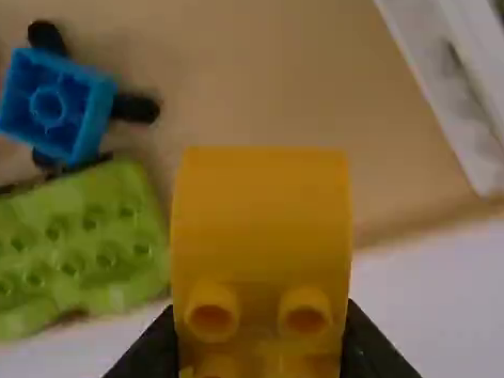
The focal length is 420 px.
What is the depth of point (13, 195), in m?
0.165
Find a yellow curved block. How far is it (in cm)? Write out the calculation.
Location: (263, 218)
Edges: (172, 280), (348, 280)
Span in the image = 348 - 172 = 176 px
Actual span ≈ 3.1 cm
Distance = focal length * actual span / span in the image = 420 * 3.1 / 176 = 7.4 cm
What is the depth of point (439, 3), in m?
0.125
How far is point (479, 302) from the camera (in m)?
0.191
